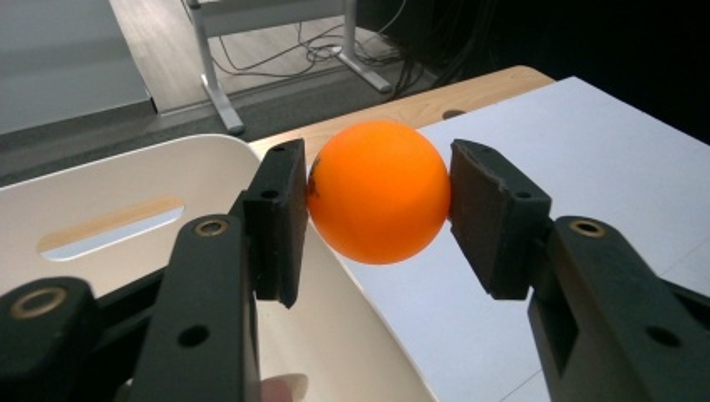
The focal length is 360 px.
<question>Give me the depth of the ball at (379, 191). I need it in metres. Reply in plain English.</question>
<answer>The distance from the camera to the ball at (379, 191) is 0.104 metres.</answer>
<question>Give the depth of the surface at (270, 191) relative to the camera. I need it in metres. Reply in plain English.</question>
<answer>The estimated depth of the surface at (270, 191) from the camera is 0.086 metres.</answer>
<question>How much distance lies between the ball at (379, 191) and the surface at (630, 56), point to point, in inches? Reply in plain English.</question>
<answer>Straight-line distance, the ball at (379, 191) to the surface at (630, 56): 56.7 inches.</answer>
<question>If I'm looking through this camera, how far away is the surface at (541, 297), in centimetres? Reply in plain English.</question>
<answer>The surface at (541, 297) has a depth from the camera of 8.1 centimetres.</answer>
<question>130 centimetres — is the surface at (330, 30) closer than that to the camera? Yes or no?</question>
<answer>No</answer>
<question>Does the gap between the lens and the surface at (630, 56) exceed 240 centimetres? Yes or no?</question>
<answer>No</answer>
